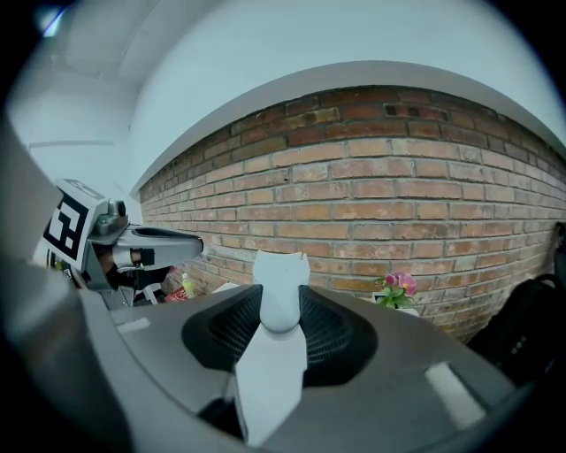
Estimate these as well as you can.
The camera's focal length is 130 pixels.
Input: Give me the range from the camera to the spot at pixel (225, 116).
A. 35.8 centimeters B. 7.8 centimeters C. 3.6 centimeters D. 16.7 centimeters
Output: A
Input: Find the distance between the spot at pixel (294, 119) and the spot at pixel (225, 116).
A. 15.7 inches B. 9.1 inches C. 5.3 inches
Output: B
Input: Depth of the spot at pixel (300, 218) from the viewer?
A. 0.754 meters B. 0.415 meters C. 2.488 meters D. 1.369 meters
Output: B
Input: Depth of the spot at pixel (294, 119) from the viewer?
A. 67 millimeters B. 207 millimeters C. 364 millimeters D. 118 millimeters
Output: C
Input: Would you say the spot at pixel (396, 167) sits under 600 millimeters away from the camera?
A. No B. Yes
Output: B
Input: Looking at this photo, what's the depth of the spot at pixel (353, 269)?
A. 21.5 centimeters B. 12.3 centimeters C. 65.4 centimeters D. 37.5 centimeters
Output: D
